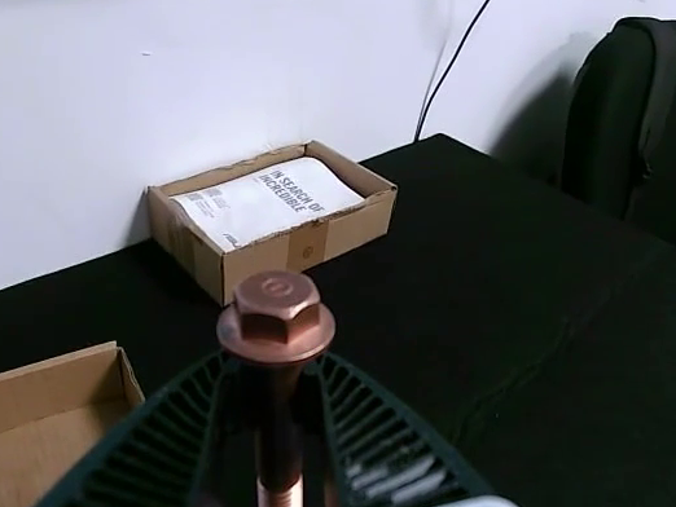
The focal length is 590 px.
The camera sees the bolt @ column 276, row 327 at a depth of 0.107 m.
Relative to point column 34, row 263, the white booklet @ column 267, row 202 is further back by 0.064 m.
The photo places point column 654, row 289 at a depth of 0.545 m.
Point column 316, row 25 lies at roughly 0.503 m from the camera.
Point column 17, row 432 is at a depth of 0.317 m.
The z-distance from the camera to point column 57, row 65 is 0.367 m.
